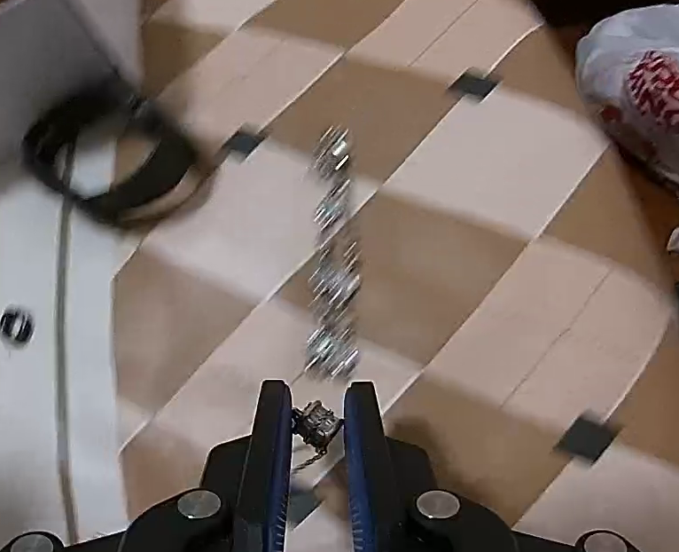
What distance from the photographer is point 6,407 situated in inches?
6.64

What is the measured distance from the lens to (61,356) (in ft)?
0.564

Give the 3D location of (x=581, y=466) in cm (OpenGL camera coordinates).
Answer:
(6.6, -5.2, -13.3)

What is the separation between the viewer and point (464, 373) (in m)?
0.148

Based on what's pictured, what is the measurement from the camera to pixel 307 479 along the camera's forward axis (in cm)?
14.5

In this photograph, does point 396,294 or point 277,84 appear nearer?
point 396,294

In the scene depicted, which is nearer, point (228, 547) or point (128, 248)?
point (228, 547)

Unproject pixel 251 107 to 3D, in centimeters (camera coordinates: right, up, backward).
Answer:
(-3.2, 6.2, -19.3)

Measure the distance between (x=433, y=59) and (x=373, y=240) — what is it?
7.4 cm

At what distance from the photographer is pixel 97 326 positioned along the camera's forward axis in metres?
0.173

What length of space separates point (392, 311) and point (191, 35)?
0.150 metres

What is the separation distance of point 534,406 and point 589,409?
0.016 m

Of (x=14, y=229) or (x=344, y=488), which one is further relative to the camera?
(x=14, y=229)

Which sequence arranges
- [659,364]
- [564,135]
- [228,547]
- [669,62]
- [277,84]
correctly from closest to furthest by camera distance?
[228,547]
[659,364]
[564,135]
[277,84]
[669,62]

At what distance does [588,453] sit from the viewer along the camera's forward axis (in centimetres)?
13.3

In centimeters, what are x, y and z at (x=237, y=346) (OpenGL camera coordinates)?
(-3.1, -2.1, -16.2)

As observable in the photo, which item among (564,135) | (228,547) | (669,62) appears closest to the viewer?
(228,547)

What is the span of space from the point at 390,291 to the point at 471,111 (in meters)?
0.069

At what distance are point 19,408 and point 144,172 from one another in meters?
0.096

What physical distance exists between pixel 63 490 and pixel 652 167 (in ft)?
2.167

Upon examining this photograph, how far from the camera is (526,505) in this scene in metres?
0.132

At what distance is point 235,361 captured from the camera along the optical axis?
161 mm

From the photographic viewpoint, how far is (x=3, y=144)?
19.9cm
